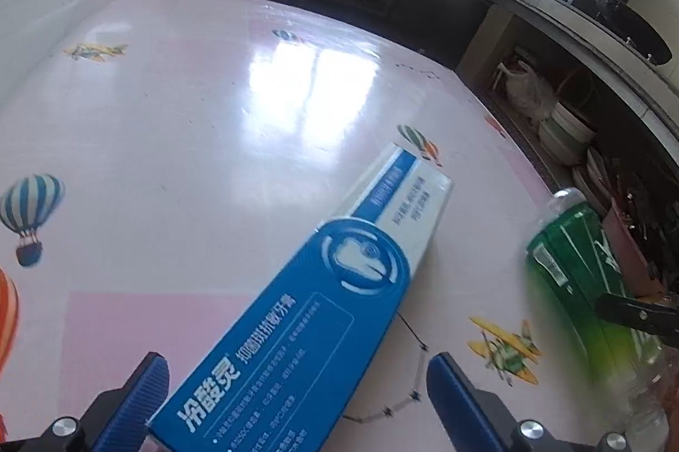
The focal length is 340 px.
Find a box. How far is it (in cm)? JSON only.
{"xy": [248, 421], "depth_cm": 8.8}
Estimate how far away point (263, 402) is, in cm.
9.3
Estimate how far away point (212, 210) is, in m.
0.173
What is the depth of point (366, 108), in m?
0.285
